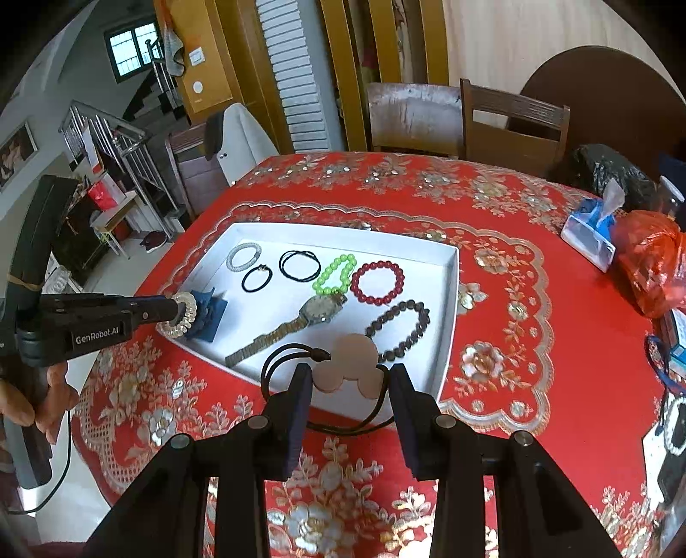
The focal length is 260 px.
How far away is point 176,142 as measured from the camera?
30.35 inches

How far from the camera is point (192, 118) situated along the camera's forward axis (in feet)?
2.981

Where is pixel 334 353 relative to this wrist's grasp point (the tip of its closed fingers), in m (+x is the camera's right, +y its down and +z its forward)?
(-0.007, -0.012, 0.003)

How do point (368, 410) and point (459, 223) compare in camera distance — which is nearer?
point (368, 410)

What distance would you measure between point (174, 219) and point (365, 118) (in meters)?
1.841

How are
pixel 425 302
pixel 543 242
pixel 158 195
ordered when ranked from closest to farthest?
pixel 425 302
pixel 543 242
pixel 158 195

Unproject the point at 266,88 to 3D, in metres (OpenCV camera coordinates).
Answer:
(-0.341, -0.927, 0.814)

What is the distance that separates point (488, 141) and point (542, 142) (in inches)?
8.09

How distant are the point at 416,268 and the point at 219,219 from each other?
15.57 inches

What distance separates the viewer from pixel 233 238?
391mm

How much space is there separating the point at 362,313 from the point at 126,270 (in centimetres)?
263.7

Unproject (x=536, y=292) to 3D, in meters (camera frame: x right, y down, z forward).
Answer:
(0.238, -0.015, 0.269)

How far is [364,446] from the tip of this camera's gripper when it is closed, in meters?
0.118

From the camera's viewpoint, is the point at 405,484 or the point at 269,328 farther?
the point at 269,328

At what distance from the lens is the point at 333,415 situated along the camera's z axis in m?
0.228

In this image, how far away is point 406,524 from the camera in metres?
0.159

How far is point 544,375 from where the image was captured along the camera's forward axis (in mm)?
210

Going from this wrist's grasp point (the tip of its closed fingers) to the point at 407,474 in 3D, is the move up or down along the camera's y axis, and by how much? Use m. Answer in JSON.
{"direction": "down", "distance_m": 0.107}

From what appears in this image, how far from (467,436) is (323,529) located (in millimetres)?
190

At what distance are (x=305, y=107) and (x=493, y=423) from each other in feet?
3.969

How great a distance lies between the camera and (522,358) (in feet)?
0.744

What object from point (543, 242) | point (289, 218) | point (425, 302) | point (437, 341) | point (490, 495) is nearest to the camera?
point (490, 495)

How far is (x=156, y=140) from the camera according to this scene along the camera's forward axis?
1.588 meters

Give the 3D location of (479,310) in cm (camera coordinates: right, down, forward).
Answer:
(14.9, 0.7, 26.9)

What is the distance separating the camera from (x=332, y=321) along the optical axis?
0.939 feet

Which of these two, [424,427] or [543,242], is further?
[543,242]

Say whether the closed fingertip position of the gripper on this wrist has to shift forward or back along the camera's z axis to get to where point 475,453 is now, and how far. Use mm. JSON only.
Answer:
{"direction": "back", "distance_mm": 71}
